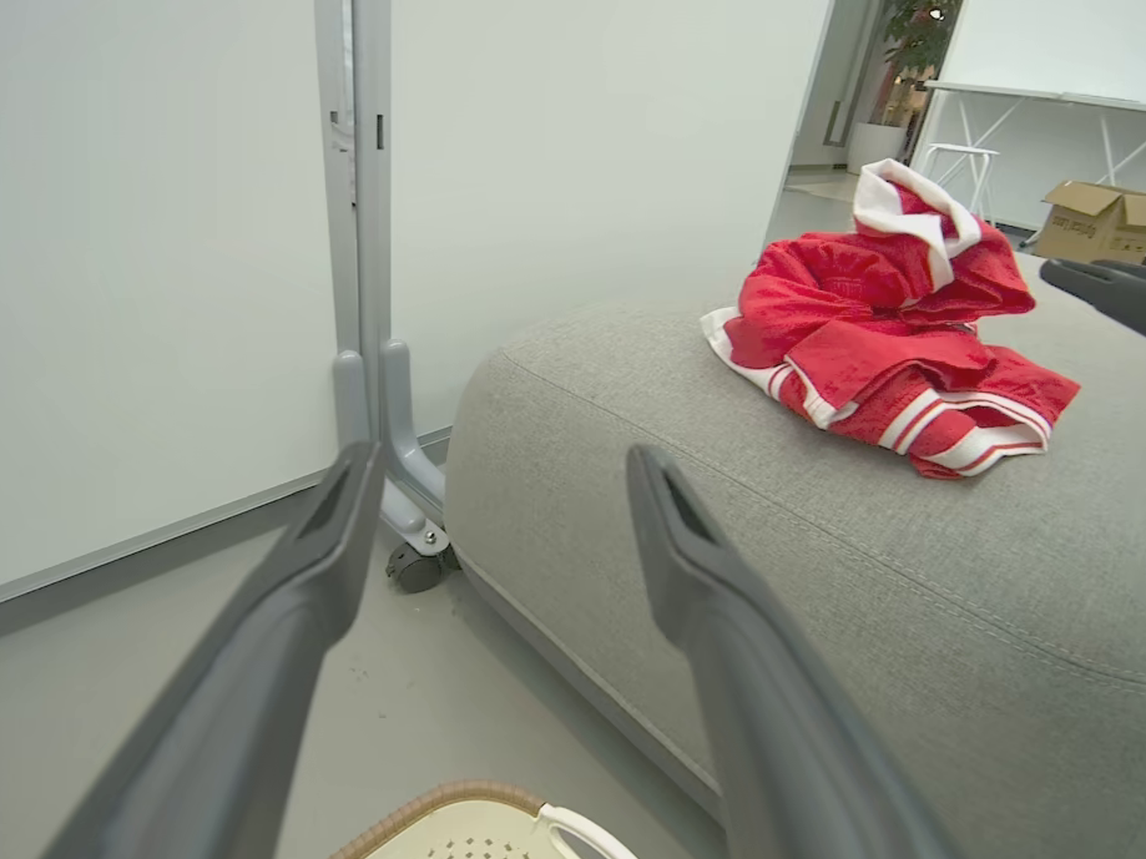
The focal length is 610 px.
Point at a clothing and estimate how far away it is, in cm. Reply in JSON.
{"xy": [885, 337], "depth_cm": 37.7}
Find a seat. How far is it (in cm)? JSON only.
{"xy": [872, 560], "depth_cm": 34.5}
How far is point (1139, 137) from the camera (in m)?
2.52
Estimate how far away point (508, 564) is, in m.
0.56
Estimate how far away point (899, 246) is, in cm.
39.9
